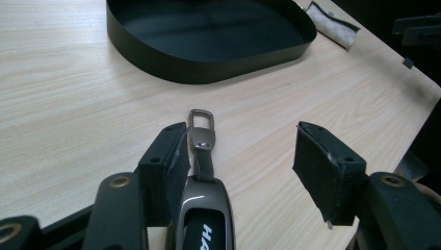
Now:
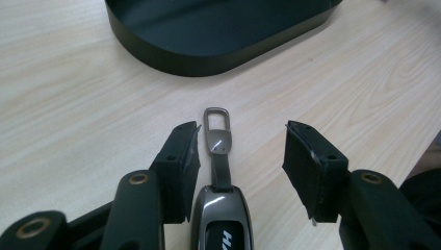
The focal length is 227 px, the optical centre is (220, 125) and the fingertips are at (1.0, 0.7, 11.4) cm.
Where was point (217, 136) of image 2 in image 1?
[202, 133]
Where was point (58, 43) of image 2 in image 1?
[53, 38]
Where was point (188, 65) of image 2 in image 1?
[177, 70]
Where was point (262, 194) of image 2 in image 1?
[244, 194]
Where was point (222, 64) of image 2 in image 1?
[208, 74]
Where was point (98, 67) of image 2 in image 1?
[89, 63]
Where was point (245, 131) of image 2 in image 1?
[229, 135]
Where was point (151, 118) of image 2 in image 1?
[137, 112]
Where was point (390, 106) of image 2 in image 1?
[360, 129]
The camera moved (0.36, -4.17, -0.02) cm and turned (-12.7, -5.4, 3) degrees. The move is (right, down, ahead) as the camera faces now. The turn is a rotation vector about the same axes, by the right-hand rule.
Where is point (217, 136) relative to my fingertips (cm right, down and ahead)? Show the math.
Same point in image 1: (202, 133)
Lens distortion: small
With the camera's turn undone = (202, 133) rotated by (12.7, 5.4, -3) degrees = (223, 83)
Disparity in y = 83 - 136 = -53 px
Pixels from centre = 83 - 125 = -42 px
Depth = (focal length × move down - pixels from centre × move ahead) / disparity = (227 × (-4.17) - (-42) × (-0.02)) / (-53) = (-946.59 - 0.84) / (-53) = -947.43 / (-53) = 17.9 cm
Right of the camera = (x - centre x) × depth / focal length = (217 - 220) × 17.9 / 227 = -0.2 cm
Down from the camera = (y - centre y) × depth / focal length = (136 - 125) × 17.9 / 227 = 0.9 cm
Offset = (right, down, depth) - fingertips = (-0.2, 0.9, 17.9) - (1.0, 0.7, 11.4) = (-1.2, 0.2, 6.5) cm
Between the fingers? no
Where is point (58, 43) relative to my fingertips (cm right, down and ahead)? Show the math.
Same point in image 1: (53, 38)
Lens distortion: small
With the camera's turn undone = (53, 38) rotated by (12.7, 5.4, -3) degrees = (62, -8)
Disparity in y = -8 - 43 = -51 px
Pixels from centre = -8 - 125 = -133 px
Depth = (focal length × move down - pixels from centre × move ahead) / disparity = (227 × (-4.17) - (-133) × (-0.02)) / (-51) = (-946.59 - 2.66) / (-51) = -949.25 / (-51) = 18.6 cm
Right of the camera ≈ -13.5 cm
Down from the camera ≈ -6.8 cm
Offset = (right, down, depth) - fingertips = (-13.5, -6.8, 18.6) - (1.0, 0.7, 11.4) = (-14.5, -7.5, 7.2) cm
Between the fingers? no
